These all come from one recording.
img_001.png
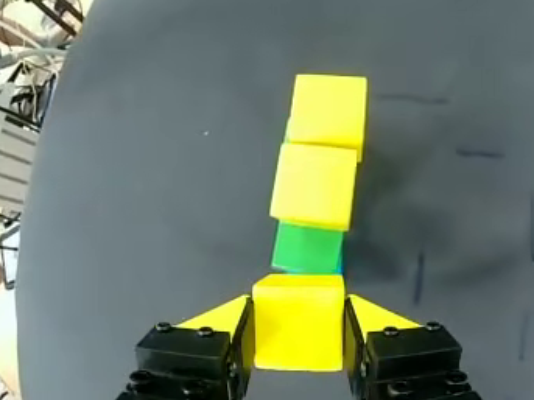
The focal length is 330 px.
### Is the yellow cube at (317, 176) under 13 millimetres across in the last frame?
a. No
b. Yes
a

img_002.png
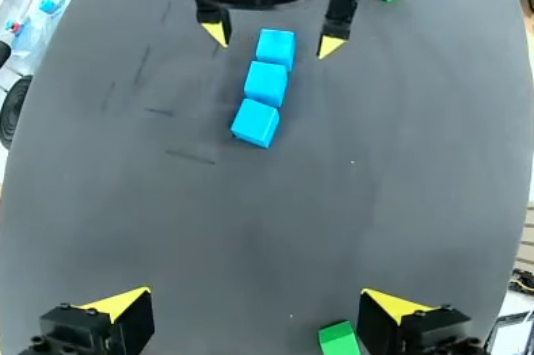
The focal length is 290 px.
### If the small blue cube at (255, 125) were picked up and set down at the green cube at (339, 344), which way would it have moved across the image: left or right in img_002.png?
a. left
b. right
b

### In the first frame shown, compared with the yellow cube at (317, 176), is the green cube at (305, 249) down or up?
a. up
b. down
b

